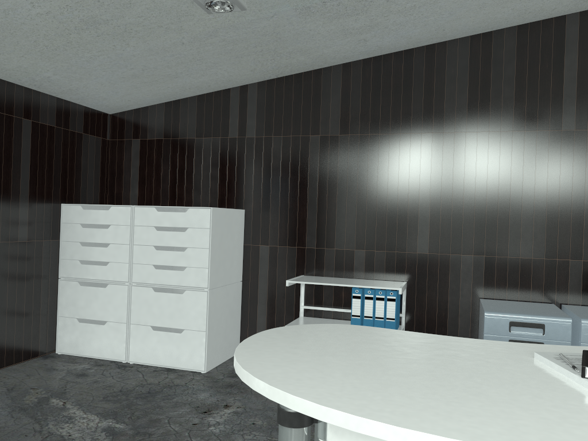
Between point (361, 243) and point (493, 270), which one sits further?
point (361, 243)

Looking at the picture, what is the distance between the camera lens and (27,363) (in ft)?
12.1

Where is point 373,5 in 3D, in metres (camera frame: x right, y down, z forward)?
(0.47, -1.28, 3.02)

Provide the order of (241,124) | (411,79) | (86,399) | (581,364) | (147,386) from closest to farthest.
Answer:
(581,364) < (86,399) < (147,386) < (411,79) < (241,124)

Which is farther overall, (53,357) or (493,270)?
(53,357)

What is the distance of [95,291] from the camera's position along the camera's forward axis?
3846 millimetres

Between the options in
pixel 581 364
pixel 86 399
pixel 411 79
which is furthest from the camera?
pixel 411 79

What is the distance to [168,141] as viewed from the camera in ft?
14.3

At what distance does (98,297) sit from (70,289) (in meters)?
0.26

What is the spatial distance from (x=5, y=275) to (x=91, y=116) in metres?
1.51

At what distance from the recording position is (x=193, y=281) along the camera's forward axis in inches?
142

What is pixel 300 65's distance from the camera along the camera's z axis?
3.87 m

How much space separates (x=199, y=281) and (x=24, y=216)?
135cm

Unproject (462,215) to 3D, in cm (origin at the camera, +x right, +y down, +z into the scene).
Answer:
(120, -4, 363)

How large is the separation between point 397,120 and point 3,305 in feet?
10.1

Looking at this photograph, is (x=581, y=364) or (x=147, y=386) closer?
(x=581, y=364)

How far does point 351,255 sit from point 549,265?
136 centimetres

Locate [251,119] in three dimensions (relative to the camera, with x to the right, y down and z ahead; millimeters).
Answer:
(-347, -823, 4135)

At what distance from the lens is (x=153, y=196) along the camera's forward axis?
14.4ft

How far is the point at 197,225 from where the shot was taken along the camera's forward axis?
11.8ft

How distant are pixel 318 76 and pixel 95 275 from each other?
229 centimetres

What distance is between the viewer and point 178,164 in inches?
170

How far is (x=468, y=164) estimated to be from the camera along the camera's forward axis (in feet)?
11.9
